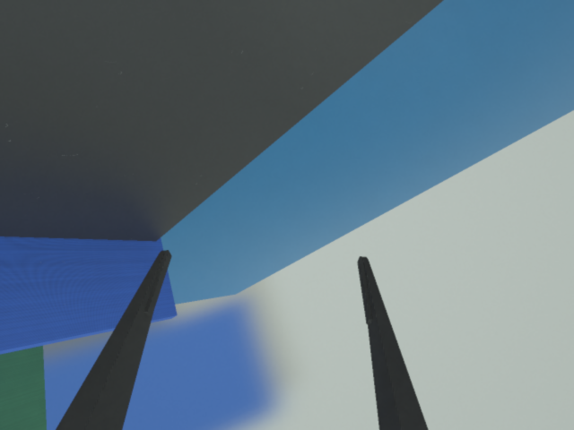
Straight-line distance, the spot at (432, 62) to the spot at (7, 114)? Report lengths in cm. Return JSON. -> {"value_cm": 193.9}
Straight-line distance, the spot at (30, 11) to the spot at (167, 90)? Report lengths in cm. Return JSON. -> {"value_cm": 11.1}
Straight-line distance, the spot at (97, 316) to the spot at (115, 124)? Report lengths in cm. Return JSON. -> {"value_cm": 31.3}
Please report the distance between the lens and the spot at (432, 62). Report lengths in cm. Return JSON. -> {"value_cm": 166.3}
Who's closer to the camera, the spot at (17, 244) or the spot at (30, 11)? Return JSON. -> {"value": "spot at (30, 11)"}
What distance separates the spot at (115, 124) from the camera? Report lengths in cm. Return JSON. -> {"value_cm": 31.3}
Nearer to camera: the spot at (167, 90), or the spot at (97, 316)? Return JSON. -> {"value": "spot at (167, 90)"}
